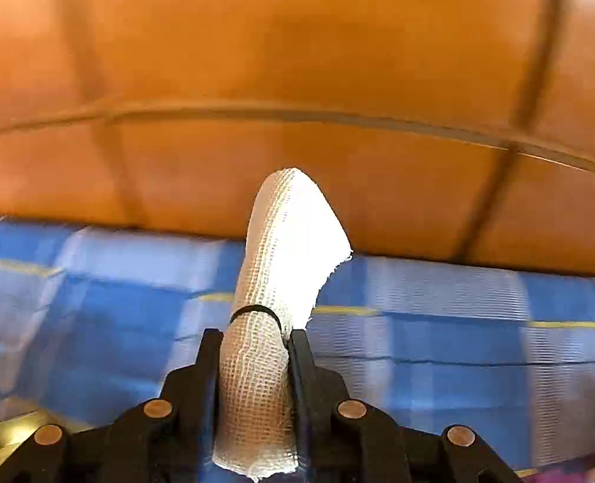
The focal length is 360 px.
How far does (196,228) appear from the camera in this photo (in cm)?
38.7

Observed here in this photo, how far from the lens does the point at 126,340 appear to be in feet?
0.978

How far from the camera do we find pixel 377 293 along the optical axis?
34.7cm

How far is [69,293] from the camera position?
326 millimetres

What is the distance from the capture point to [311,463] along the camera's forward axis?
0.065 meters

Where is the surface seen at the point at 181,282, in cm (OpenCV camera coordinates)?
(-11.4, 4.1, 34.4)

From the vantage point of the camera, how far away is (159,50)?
0.237 metres

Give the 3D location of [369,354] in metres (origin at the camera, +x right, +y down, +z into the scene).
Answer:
(0.065, 0.099, 0.305)

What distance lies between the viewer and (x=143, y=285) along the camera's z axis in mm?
339

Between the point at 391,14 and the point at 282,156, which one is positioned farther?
the point at 282,156

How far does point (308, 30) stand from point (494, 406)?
34.8 cm

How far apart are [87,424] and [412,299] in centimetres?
32.5

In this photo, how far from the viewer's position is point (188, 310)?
1.062ft

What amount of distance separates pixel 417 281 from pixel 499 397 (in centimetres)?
14.8

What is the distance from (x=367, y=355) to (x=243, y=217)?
7.18 inches

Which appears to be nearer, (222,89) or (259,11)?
(259,11)
